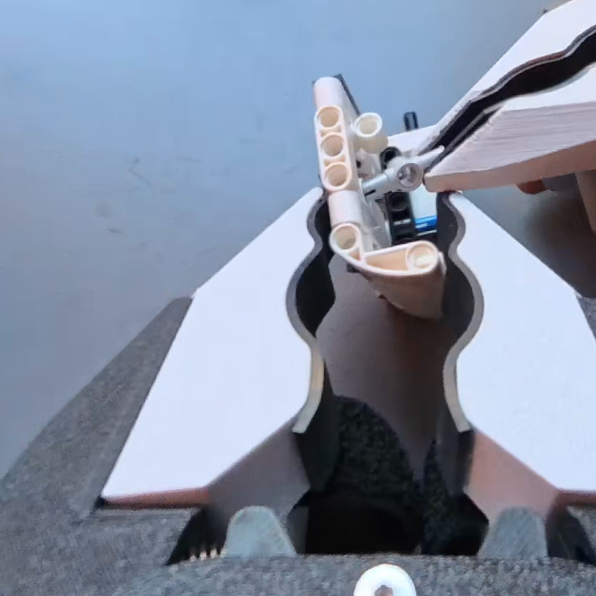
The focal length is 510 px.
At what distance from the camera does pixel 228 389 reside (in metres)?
0.082

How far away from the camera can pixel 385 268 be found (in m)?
0.109

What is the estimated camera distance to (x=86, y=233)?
16.5cm

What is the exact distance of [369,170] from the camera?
124 millimetres

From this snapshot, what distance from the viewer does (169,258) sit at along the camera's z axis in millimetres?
165

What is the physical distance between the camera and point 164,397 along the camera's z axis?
3.24 inches

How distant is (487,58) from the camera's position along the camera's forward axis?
0.630 feet

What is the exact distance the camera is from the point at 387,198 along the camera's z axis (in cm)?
12.7
